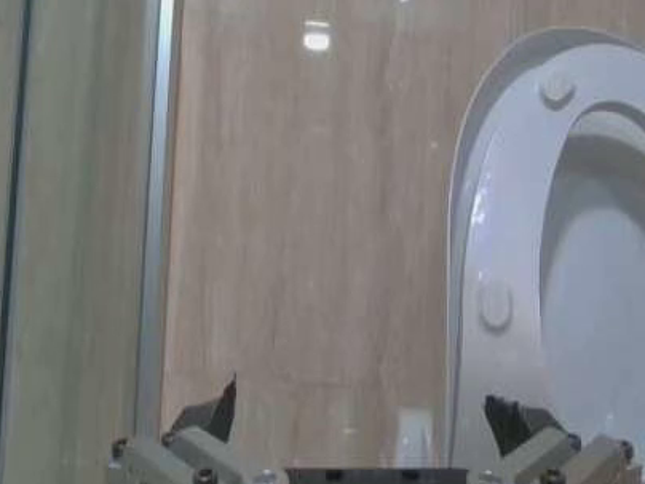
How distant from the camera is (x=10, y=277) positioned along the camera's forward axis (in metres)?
0.45

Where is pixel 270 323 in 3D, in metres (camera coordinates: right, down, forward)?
(-0.086, 0.099, 0.839)

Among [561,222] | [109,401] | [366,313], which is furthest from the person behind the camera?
[366,313]

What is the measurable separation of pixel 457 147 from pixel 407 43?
0.36 m

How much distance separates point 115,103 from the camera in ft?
2.42

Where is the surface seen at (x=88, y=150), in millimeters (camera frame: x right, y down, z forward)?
(-290, -84, 645)

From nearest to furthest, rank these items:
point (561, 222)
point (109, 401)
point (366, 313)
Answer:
point (561, 222) → point (109, 401) → point (366, 313)

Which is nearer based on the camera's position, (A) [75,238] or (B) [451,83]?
(A) [75,238]

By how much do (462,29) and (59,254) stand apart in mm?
686

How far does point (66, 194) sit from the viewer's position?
578 millimetres

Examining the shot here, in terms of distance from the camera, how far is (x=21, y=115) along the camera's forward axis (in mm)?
472

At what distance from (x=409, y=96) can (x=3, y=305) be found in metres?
0.65

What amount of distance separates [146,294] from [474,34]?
637 millimetres

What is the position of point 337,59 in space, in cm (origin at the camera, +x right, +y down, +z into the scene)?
(2.5, -23.5, 88.6)

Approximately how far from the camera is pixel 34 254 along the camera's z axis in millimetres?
492

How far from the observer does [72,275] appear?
0.60m

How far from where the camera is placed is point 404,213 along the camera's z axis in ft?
2.85

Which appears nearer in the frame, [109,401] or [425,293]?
[109,401]

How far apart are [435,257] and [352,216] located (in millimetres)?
149

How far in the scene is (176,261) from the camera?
840 mm

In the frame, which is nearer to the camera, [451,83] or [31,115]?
[31,115]

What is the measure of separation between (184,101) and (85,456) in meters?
0.44

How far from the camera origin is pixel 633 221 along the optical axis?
607 mm
